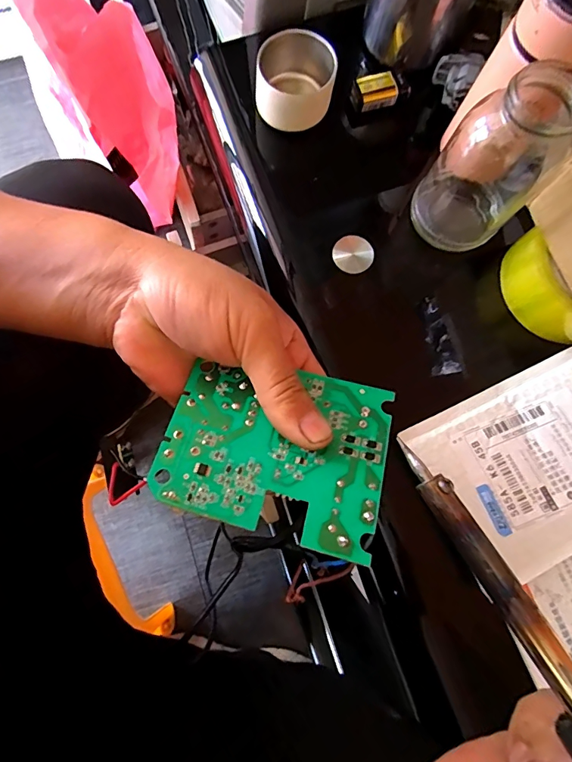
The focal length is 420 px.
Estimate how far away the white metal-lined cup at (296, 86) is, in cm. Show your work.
Opposite edges: (296, 28), (296, 132)
Real size ≈ 9.1 cm
Size in the image = 132 − 28 = 104 px
Depth = focal length × real size / size in the image = 420 × 9.1 / 104 = 36.8 cm
